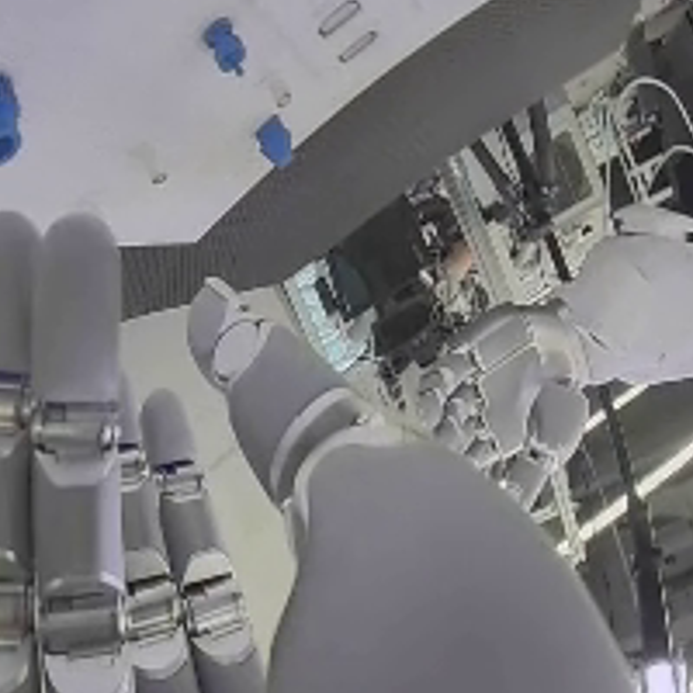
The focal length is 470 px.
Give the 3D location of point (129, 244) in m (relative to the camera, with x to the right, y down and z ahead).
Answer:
(-0.162, -0.069, 0.338)

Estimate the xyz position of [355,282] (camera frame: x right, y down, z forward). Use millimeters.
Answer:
(39, -228, 2105)

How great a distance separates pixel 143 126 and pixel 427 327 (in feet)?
5.978

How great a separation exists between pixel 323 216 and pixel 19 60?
0.493 meters

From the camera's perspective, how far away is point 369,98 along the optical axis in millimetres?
379

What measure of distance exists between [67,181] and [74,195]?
0.016 meters

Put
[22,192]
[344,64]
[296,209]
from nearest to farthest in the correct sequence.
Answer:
[22,192] < [344,64] < [296,209]

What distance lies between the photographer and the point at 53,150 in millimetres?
194

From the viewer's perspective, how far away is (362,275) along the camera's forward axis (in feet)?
6.878

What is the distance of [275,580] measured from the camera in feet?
3.886

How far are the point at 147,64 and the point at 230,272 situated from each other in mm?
400

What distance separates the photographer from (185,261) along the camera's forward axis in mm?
460

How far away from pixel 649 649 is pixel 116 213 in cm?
80.6

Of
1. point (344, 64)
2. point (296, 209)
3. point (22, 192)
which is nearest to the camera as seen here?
point (22, 192)

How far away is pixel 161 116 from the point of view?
0.234 m

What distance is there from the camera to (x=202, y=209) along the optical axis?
373 millimetres

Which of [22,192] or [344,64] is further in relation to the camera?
[344,64]

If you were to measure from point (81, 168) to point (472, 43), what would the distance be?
31.8 cm

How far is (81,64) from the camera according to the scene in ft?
0.542

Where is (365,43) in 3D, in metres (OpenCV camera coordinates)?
(0.014, -0.152, 0.279)

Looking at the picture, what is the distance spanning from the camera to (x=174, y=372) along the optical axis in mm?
1204

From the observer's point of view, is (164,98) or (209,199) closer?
(164,98)
